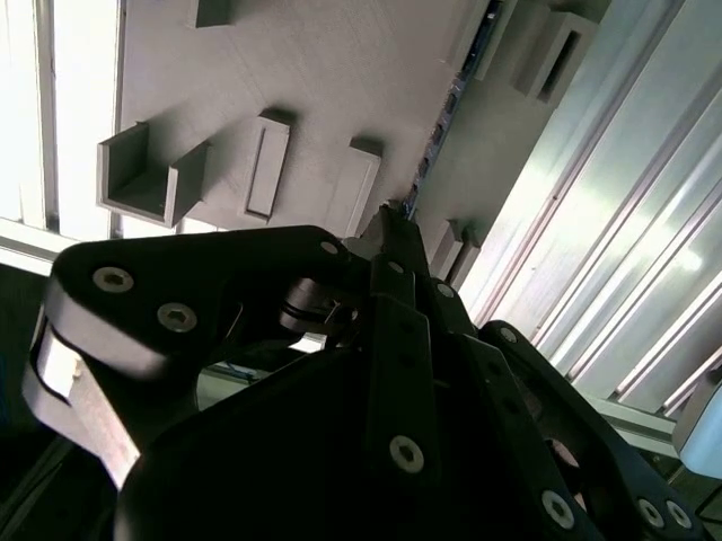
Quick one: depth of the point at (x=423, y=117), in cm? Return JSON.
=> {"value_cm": 22.2}
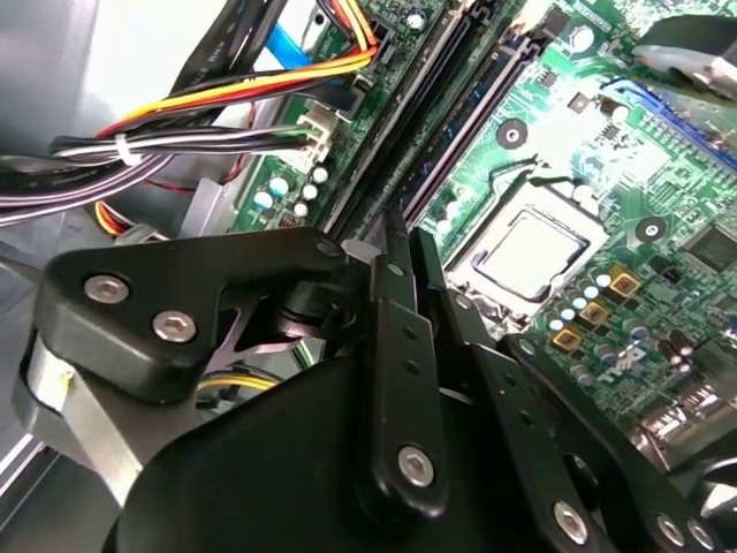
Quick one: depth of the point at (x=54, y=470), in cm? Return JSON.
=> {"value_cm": 20.1}
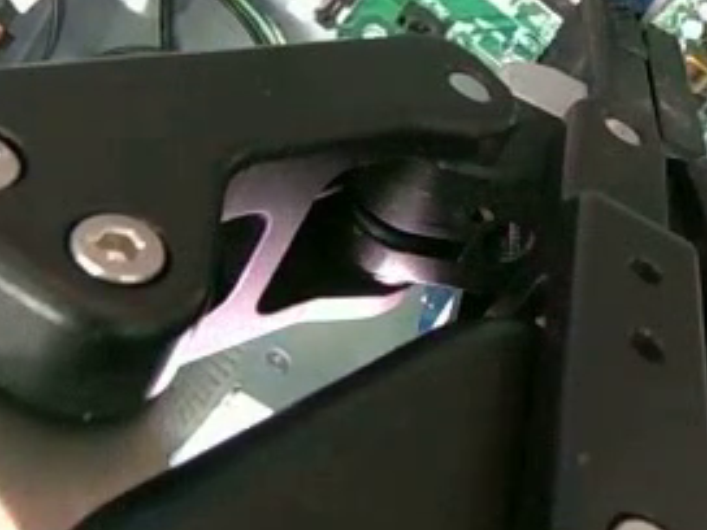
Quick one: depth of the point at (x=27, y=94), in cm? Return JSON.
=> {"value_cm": 8.8}
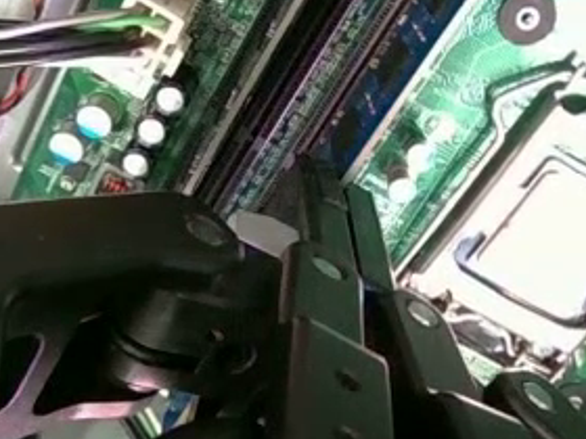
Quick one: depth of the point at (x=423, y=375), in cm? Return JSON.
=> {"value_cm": 11.1}
